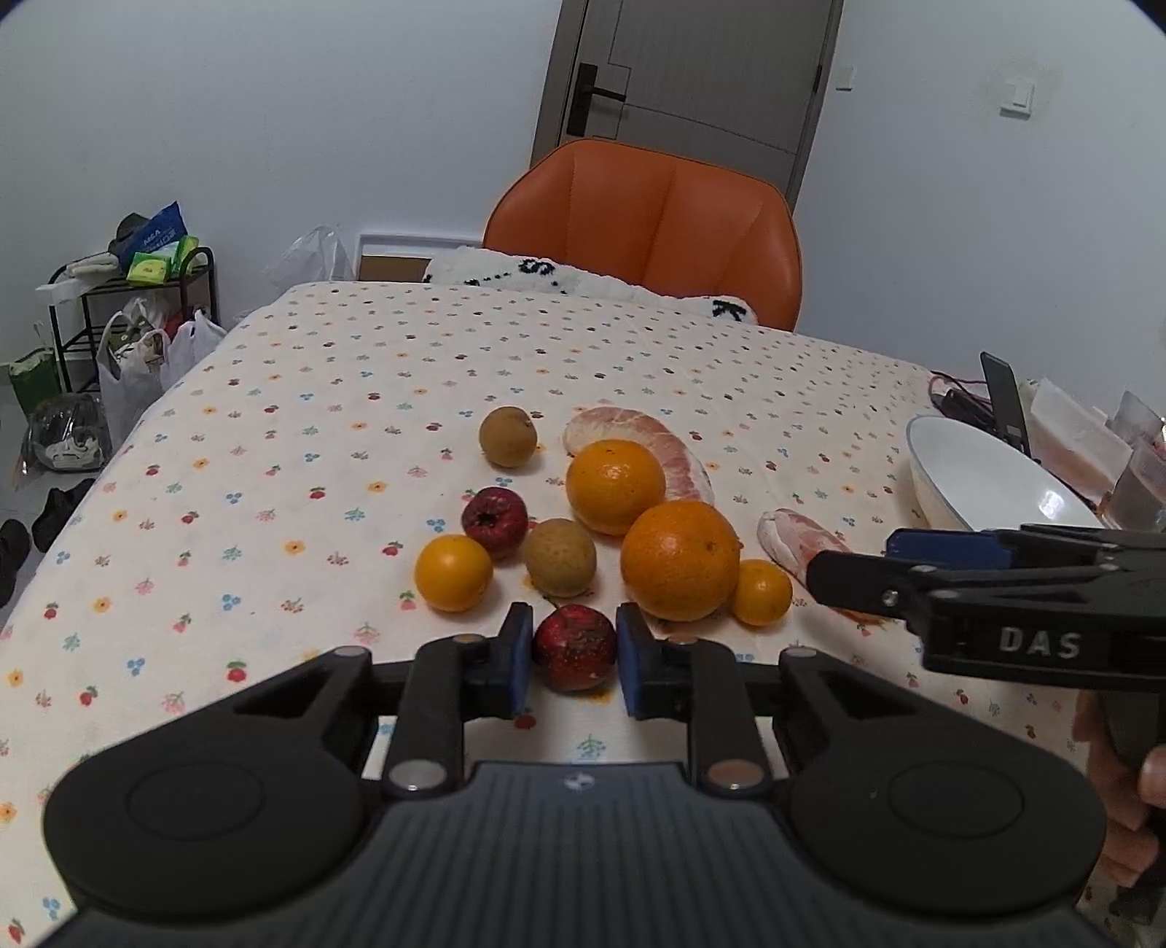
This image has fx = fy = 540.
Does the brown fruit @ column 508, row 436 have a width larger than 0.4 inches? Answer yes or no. Yes.
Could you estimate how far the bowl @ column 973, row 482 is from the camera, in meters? Somewhere near 0.307 meters.
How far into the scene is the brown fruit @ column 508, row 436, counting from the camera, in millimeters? About 232 millimeters from the camera.
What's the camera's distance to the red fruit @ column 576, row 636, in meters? 0.142 meters or so.
